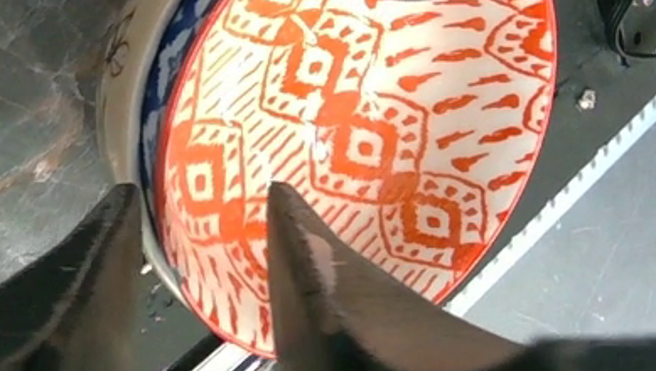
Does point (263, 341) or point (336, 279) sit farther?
point (263, 341)

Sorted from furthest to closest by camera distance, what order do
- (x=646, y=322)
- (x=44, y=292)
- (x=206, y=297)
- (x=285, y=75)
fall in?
(x=646, y=322) → (x=285, y=75) → (x=206, y=297) → (x=44, y=292)

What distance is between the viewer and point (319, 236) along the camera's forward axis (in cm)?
11.1

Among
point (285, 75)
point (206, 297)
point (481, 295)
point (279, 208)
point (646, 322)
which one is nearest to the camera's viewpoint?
point (279, 208)

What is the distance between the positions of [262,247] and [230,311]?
3.6 cm

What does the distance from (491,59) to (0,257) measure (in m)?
0.150

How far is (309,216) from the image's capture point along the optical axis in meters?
0.124

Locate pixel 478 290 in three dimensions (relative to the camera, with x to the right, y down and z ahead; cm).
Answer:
(6.6, 4.7, 35.2)

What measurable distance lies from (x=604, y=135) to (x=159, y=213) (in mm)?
294

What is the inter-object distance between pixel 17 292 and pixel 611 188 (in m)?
0.364

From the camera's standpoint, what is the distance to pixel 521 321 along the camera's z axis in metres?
0.383

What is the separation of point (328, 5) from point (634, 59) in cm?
23.1

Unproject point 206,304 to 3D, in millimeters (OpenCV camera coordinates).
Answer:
(-27, 26, 161)

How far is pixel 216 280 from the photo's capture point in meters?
0.175

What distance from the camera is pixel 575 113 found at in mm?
361

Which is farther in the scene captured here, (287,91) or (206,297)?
(287,91)

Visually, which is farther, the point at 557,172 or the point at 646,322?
the point at 646,322

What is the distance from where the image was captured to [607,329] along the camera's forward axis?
0.441 meters

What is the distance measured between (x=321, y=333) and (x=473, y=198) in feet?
0.468

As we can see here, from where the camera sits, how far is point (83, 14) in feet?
0.646

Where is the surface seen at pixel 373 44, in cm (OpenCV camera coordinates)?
(1.3, -4.1, 21.3)

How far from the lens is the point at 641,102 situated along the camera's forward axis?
39.7 cm

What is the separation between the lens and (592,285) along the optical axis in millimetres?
418
